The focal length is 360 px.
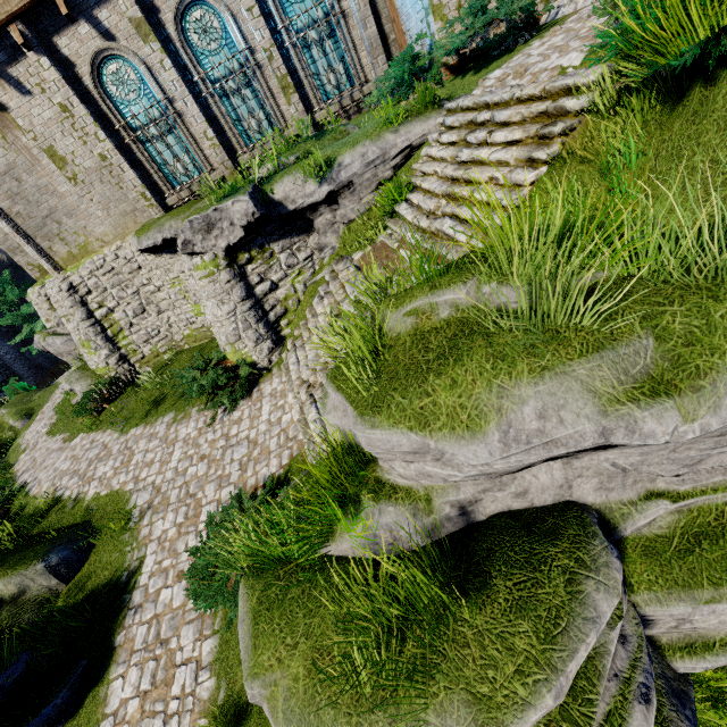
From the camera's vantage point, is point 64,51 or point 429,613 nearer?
point 429,613

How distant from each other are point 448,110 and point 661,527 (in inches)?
370

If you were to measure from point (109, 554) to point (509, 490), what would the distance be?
29.3 feet

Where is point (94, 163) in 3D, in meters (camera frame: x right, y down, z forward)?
(-9.01, -6.73, 12.20)

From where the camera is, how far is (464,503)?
11.3 ft

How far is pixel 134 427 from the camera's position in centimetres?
1144

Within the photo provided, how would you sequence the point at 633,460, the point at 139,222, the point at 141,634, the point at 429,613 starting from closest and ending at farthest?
the point at 429,613
the point at 633,460
the point at 141,634
the point at 139,222

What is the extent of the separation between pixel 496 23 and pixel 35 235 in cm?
1588

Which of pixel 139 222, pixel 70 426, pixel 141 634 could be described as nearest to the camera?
pixel 141 634

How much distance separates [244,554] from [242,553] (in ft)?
0.10

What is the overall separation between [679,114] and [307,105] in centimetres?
1149

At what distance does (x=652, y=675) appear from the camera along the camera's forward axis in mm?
2654

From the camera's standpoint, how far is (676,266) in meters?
2.48

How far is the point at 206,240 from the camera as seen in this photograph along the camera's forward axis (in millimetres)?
9125

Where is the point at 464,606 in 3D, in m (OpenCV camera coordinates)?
(0.76, 1.83, 2.74)

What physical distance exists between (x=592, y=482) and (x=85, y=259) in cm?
1700

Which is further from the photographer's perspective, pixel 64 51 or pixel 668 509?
pixel 64 51

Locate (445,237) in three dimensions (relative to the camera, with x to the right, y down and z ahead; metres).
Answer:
(1.56, -2.38, 6.88)

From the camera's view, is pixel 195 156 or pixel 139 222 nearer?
pixel 195 156

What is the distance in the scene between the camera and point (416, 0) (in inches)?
380

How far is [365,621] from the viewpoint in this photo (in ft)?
9.62

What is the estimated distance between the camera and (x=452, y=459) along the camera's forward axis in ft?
9.28

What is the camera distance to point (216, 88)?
11688 millimetres
